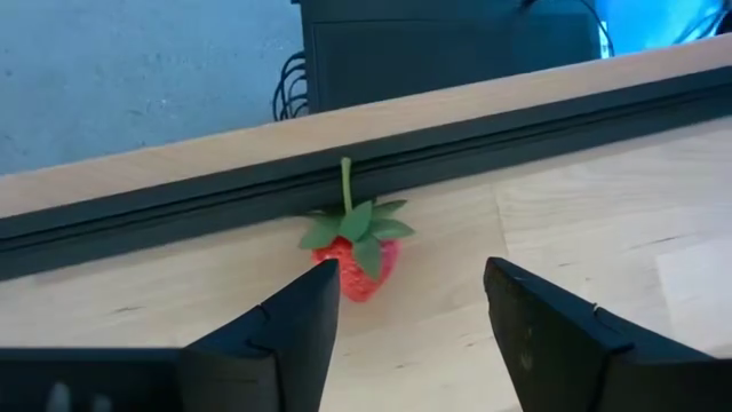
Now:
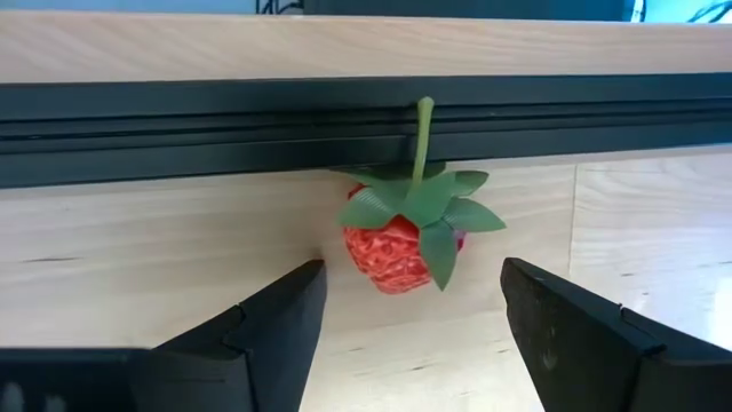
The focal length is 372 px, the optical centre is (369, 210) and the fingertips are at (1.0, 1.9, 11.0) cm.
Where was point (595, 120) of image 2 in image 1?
[484, 150]
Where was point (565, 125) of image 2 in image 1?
[461, 157]
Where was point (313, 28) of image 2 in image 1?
[276, 129]
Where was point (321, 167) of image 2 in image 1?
[288, 215]
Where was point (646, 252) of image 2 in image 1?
[576, 244]
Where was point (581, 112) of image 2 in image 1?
[471, 146]
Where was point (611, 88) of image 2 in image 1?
[483, 126]
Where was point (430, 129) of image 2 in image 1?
[352, 177]
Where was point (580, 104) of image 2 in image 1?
[467, 141]
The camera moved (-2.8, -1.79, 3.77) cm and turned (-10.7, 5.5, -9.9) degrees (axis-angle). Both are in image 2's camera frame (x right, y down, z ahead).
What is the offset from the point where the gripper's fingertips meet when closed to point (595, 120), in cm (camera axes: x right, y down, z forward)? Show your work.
In image 1: (484, 150)
Lens distortion: small
With the camera's turn undone = (484, 150) rotated by (10.7, -5.5, 9.9) degrees = (465, 97)
Shift in x = 465 − 595 = -130 px
Pixels from centre = 465 − 369 = 96 px
Depth = (focal length × move right − pixels from centre × move ahead) / shift = (372 × (-2.8) − 96 × 3.77) / (-130) = (-1041.6 − 361.92) / (-130) = -1403.52 / (-130) = 10.8 cm
Right of the camera = (x − centre x) × depth / focal length = (595 − 369) × 10.8 / 372 = 6.6 cm
Down from the camera = (y − centre y) × depth / focal length = (120 − 210) × 10.8 / 372 = -2.6 cm
From the fingertips = (right, down, depth) − fingertips = (6.6, -2.6, 10.8) − (1.0, 1.9, 11.0) = (5.6, -4.5, -0.2) cm
Between the fingers? no
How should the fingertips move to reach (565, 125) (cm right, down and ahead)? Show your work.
In image 1: (461, 157)
Lens distortion: small
With the camera's turn undone = (461, 157) rotated by (10.7, -5.5, 9.9) degrees = (441, 100)
Shift in x = 441 − 565 = -124 px
Pixels from centre = 441 − 369 = 72 px
Depth = (focal length × move right − pixels from centre × move ahead) / shift = (372 × (-2.8) − 72 × 3.77) / (-124) = (-1041.6 − 271.44) / (-124) = -1313.04 / (-124) = 10.6 cm
Right of the camera = (x − centre x) × depth / focal length = (565 − 369) × 10.6 / 372 = 5.6 cm
Down from the camera = (y − centre y) × depth / focal length = (125 − 210) × 10.6 / 372 = -2.4 cm
From the fingertips = (right, down, depth) − fingertips = (5.6, -2.4, 10.6) − (1.0, 1.9, 11.0) = (4.6, -4.3, -0.4) cm
Between the fingers? no
